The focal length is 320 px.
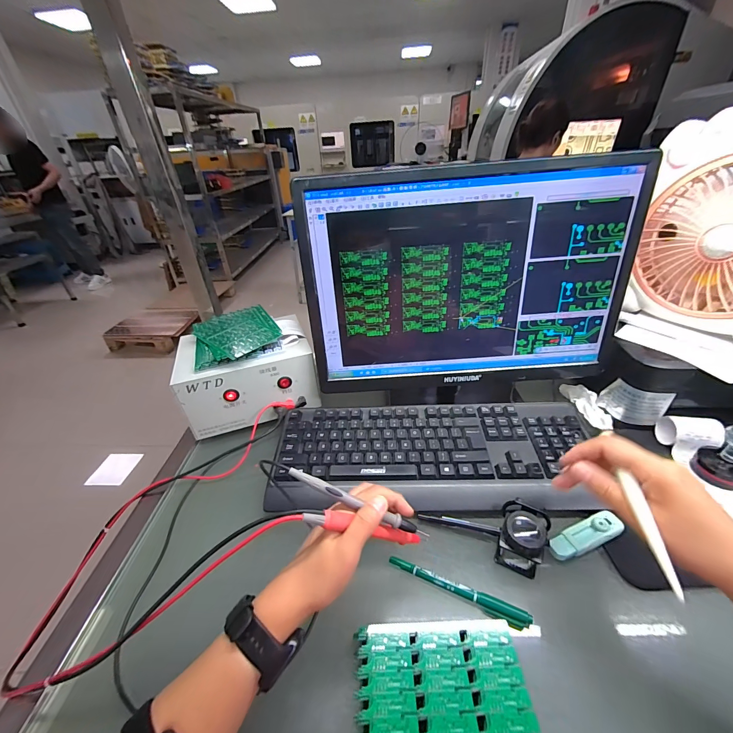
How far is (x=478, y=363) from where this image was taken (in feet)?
1.640

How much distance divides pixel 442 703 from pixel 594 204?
531 millimetres

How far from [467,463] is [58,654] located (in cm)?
45.8

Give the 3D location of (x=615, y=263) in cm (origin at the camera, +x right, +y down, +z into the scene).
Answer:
(33.0, -13.7, 43.1)

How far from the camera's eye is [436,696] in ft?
0.827

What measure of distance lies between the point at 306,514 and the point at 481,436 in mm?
279

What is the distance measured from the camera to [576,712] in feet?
0.880

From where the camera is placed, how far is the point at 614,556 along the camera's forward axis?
345 mm

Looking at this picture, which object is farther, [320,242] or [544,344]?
[544,344]

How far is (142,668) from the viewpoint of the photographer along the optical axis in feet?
0.976

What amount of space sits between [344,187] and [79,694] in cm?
56.4

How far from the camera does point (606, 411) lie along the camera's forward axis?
1.637 ft

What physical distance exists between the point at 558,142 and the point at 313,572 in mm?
1921

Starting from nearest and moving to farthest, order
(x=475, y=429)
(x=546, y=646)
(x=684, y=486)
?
(x=684, y=486) < (x=546, y=646) < (x=475, y=429)

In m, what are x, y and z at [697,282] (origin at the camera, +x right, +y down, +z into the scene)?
(0.443, -0.113, 0.436)

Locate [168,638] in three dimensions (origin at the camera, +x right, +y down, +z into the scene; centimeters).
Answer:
(-19.3, 26.5, 31.7)

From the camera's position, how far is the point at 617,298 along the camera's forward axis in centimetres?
44.9

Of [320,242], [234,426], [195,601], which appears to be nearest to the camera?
[195,601]

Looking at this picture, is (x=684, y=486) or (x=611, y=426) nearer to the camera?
(x=684, y=486)

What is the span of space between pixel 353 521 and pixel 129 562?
0.290 metres

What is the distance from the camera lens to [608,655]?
0.291 meters

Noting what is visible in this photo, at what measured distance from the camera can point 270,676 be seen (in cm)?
23.6
